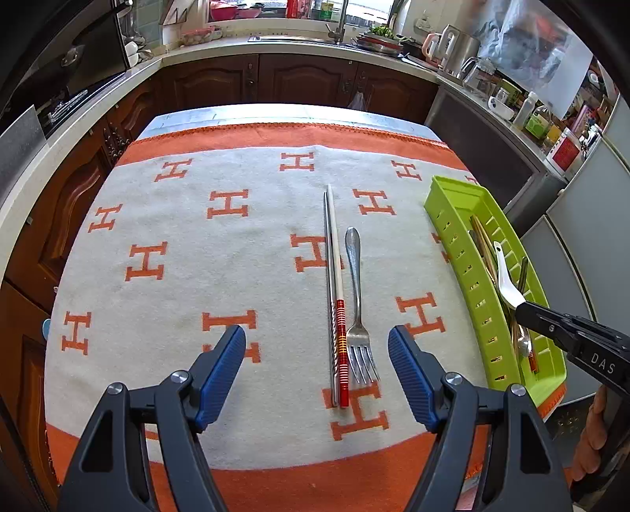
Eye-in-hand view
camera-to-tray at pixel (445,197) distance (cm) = 25.0
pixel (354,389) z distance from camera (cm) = 17.2
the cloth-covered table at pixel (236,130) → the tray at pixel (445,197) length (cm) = 33.2
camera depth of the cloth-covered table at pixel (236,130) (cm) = 34.1
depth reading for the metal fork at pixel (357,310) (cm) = 20.5
